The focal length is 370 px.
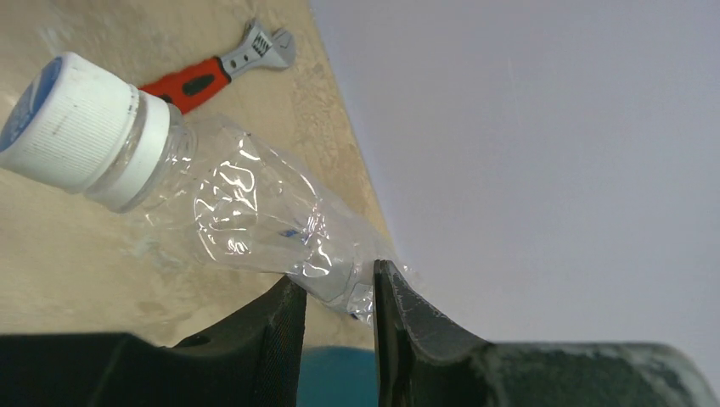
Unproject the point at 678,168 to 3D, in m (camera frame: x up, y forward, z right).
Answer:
(0.043, 0.424, 0.368)

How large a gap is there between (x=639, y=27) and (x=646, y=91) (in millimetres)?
69

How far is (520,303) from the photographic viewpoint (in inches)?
24.85

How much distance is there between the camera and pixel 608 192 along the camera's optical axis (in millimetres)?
473

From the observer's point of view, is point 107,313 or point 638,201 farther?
point 638,201

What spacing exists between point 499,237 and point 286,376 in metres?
0.551

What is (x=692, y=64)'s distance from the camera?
37.4 cm

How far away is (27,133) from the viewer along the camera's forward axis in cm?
8.4

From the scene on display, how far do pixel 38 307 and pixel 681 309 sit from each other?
28.54 inches

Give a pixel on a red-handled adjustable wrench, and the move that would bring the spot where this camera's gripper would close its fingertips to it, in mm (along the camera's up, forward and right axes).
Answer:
[216, 75], offset (152, 209, -138)

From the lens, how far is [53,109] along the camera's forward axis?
8.5 cm

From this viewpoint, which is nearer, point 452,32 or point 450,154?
point 452,32

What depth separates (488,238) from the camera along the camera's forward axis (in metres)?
0.590

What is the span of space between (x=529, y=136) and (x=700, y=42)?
0.595ft

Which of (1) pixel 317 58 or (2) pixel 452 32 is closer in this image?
(2) pixel 452 32

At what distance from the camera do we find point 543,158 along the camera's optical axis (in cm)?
48.7

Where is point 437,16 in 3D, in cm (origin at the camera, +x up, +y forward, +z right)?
(23.6, 45.5, 9.1)

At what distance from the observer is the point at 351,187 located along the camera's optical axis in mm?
564
